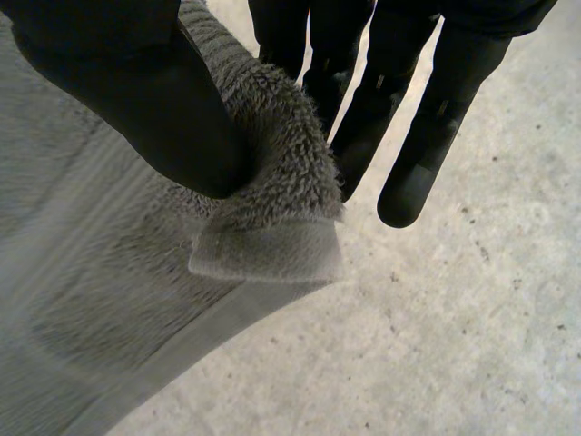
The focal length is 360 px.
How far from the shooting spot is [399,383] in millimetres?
495

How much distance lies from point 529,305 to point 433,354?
0.16 m

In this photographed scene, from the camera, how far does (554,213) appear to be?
528mm

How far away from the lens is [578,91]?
554mm

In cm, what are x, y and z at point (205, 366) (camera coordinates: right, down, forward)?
(-11.5, 21.3, 50.1)

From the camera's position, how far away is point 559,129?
547mm

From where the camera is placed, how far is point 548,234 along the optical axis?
1.717 ft

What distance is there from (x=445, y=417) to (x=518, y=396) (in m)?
0.11

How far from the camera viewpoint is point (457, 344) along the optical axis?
19.77 inches

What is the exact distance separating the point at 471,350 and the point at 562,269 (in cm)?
18.0

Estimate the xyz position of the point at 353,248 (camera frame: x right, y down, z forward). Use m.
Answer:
(0.098, 0.049, 0.531)

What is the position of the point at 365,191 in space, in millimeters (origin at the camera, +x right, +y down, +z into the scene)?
(118, -36, 544)

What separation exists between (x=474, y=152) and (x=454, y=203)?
0.09 metres

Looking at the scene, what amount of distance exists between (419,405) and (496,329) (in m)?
0.15

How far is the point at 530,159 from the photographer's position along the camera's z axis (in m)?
0.54

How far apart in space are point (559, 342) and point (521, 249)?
0.14 metres

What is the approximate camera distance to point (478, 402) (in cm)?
48.8

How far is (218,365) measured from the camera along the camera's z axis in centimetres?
50.1
